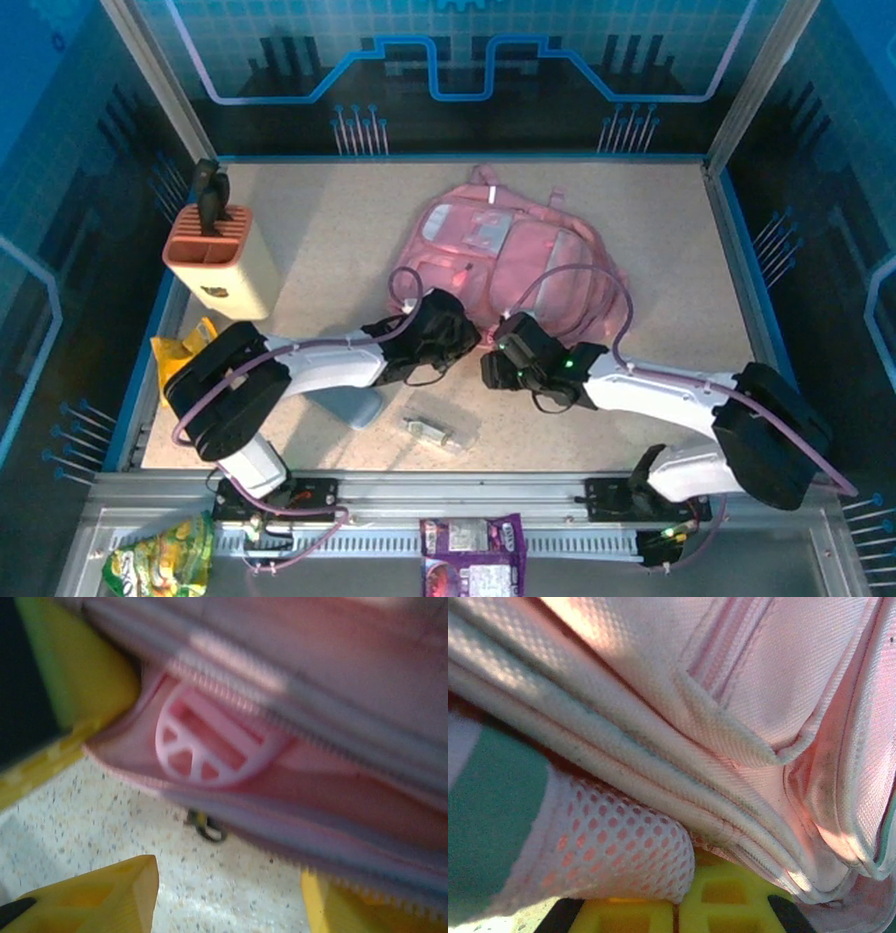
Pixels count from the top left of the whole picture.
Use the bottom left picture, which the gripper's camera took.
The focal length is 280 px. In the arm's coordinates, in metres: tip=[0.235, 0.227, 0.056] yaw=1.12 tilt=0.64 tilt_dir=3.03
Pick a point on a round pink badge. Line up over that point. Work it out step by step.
Round pink badge: pixel (210, 741)
Going straight down, the gripper lands at: (250, 849)
Gap right in the picture ≈ 0.004 m
Gap up in the picture ≈ 0.037 m
Picture right, in the arm's axes = (cos(yaw), sin(yaw)) = (cos(1.12), sin(1.12)) = (0.436, 0.900)
Picture up, in the arm's axes = (-sin(yaw), cos(yaw)) = (-0.900, 0.436)
Move = gap right * picture right + gap up * picture up = 0.004 * (0.436, 0.900) + 0.037 * (-0.900, 0.436) = (-0.032, 0.020) m
New position = tip + move = (0.235, 0.227) + (-0.032, 0.020) = (0.203, 0.247) m
Length of the move = sqrt((-0.032)^2 + 0.020^2) = 0.038 m
Lined up before the move (within 0.02 m)? 0.038 >= 0.02, so no
